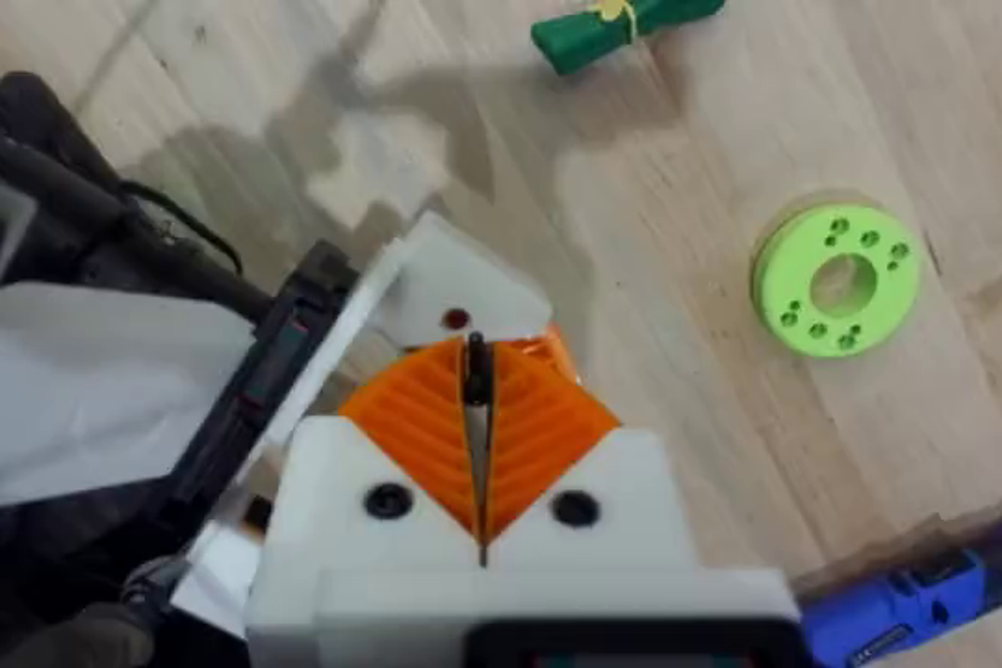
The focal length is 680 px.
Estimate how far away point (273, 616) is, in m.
0.11
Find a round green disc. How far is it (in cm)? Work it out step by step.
Position in the image: (837, 258)
Edges: (754, 281), (917, 281)
Size in the image = 917 - 754 = 163 px
Actual size ~ 9.0 cm
Depth = focal length * actual size / size in the image = 680 * 9.0 / 163 = 37.5 cm
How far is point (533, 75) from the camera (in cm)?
36.9
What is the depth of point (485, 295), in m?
0.22
